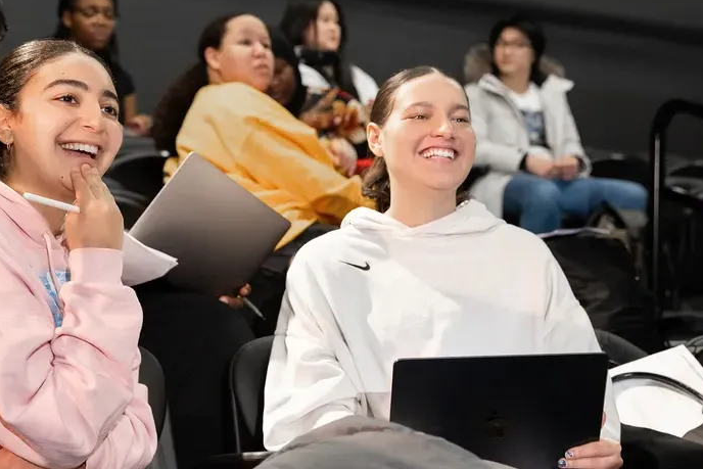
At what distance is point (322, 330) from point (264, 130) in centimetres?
109

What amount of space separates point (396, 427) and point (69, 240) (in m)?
0.71

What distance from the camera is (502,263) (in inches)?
87.7

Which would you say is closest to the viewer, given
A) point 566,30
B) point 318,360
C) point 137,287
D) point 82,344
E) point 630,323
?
point 82,344

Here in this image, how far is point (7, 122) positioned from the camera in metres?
1.87

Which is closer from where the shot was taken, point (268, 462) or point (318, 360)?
point (268, 462)

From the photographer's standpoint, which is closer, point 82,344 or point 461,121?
point 82,344

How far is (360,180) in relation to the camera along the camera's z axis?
331 centimetres

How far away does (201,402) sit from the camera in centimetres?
232

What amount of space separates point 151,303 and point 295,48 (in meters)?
1.74

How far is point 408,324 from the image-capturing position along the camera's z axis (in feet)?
7.00

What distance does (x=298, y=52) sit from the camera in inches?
155

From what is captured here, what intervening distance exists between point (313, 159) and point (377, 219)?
0.90m

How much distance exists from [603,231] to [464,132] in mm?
882

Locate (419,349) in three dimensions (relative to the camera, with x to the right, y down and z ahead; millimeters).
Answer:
(115, 196, 2110)

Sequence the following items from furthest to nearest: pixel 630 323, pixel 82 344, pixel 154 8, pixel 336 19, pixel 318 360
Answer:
pixel 154 8 → pixel 336 19 → pixel 630 323 → pixel 318 360 → pixel 82 344

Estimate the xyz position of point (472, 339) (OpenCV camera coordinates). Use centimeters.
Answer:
(21, 18, 213)

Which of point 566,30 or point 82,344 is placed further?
point 566,30

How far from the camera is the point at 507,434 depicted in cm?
173

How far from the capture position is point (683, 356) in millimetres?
2306

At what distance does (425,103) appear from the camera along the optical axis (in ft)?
7.41

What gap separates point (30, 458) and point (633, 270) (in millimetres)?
1825

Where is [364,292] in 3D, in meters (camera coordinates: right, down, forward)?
(0.02, 0.10, 2.16)
